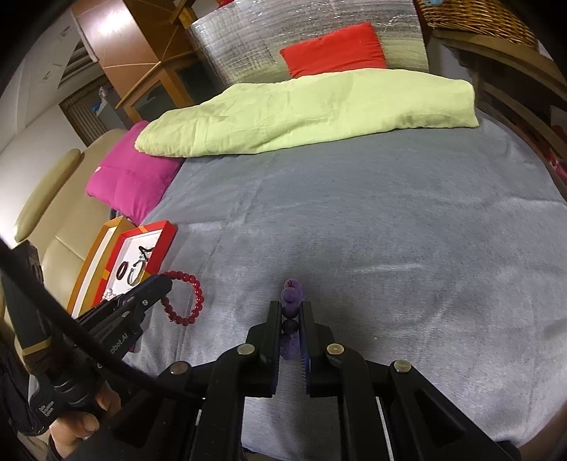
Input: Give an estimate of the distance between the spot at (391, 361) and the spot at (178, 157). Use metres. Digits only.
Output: 0.710
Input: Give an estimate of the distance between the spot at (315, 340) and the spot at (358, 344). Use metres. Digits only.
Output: 0.122
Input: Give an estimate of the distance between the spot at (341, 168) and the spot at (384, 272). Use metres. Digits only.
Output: 0.197
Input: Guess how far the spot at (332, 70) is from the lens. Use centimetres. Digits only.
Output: 60.8
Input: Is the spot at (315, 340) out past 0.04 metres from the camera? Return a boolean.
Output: True
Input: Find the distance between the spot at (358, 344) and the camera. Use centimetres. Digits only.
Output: 17.9
